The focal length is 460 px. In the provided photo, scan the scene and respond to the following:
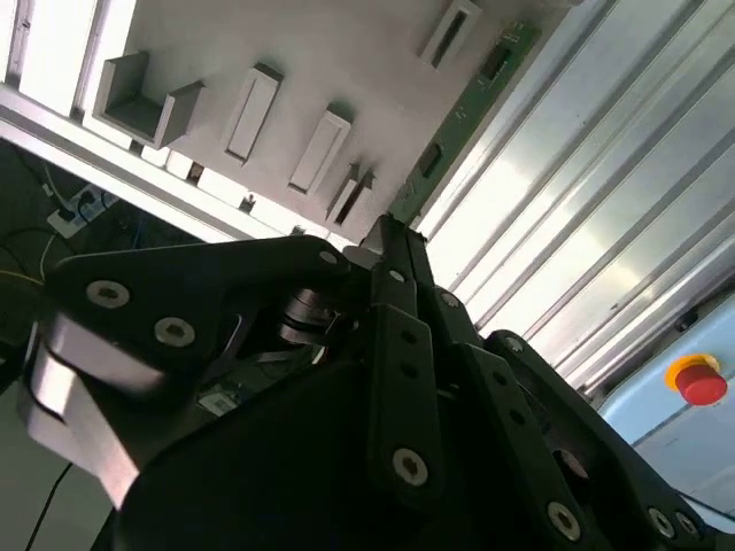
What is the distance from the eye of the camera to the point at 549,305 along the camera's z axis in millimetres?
350

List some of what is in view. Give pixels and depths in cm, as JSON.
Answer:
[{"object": "red button", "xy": [695, 378], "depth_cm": 31.8}]

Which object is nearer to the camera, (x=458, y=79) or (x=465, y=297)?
(x=458, y=79)

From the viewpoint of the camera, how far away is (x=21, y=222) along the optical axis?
1256 mm

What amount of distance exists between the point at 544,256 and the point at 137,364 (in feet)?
1.014

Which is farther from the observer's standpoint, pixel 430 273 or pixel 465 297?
pixel 465 297

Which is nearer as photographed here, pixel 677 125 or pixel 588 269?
pixel 677 125

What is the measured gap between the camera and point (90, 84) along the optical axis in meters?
0.280

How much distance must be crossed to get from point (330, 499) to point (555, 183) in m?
0.284

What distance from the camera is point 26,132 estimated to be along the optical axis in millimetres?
296

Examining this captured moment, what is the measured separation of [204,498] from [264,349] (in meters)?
0.054

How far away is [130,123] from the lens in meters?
0.249

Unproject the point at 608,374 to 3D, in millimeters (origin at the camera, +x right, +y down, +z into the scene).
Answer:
(204, 87, 381)

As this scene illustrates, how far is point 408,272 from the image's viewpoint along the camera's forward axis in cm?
13.6

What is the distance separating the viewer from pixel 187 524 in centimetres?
5.2

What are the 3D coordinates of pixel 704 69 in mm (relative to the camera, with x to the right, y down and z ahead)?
(197, -118, 261)

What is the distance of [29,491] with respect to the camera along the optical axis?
51.90 inches

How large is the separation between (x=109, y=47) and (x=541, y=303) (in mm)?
338
